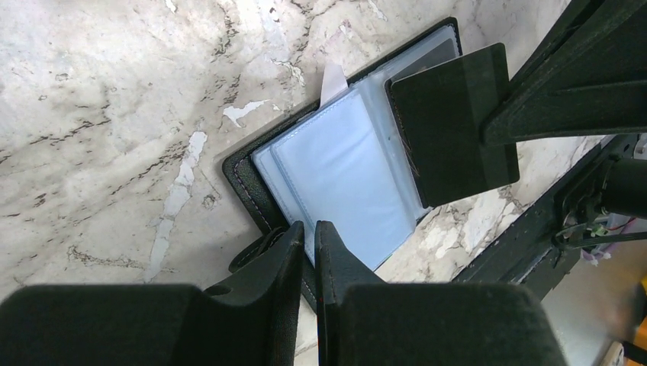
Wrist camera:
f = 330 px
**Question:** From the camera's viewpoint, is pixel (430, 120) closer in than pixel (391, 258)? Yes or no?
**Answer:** yes

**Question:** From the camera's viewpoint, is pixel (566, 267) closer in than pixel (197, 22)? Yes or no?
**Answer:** no

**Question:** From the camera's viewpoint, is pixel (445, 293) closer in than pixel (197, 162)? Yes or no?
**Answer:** yes

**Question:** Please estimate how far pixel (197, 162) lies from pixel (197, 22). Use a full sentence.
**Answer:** Measured in 3D, the distance from pixel (197, 162) to pixel (197, 22) is 5.3 cm.

